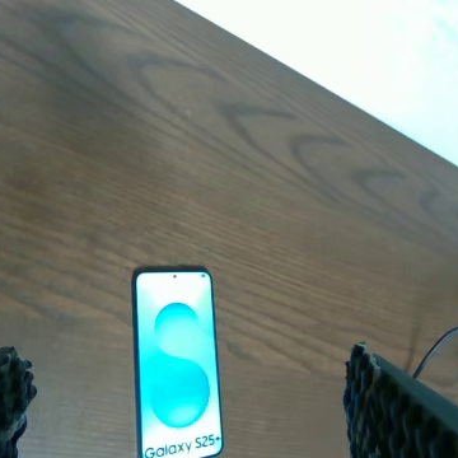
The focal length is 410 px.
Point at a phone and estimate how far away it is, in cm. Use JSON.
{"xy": [172, 290], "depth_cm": 35.8}
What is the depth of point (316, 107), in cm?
51.7
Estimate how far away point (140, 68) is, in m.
0.404
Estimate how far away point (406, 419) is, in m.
0.075
